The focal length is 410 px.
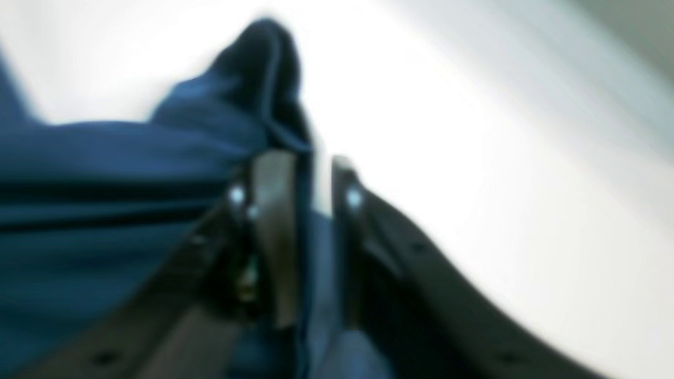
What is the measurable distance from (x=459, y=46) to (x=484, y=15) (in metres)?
0.049

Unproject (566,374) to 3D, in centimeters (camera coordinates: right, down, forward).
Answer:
(3.0, 2.4, 5.4)

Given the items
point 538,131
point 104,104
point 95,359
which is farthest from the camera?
point 538,131

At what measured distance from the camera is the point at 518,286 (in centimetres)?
28.1

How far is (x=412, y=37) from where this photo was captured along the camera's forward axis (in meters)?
0.337

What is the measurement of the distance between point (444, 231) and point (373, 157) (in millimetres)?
69

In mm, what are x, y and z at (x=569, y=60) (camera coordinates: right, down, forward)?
(203, -112, 383)

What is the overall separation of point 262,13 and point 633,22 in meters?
0.313

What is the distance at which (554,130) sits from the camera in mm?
346

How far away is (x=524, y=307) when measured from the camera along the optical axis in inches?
10.86

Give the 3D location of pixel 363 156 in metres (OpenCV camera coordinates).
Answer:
(0.017, -0.021, 0.281)

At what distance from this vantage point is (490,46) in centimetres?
36.0

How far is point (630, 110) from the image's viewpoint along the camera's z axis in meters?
0.383

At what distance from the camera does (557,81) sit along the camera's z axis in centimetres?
36.9

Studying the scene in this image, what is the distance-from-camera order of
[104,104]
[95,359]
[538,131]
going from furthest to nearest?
[538,131] → [104,104] → [95,359]

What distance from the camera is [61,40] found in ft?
0.795

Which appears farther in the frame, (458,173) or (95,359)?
(458,173)

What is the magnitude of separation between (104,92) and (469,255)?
9.86 inches

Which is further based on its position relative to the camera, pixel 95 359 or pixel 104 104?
pixel 104 104

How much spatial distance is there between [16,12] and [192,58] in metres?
0.100

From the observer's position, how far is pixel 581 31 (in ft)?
1.303

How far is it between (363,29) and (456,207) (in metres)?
0.151
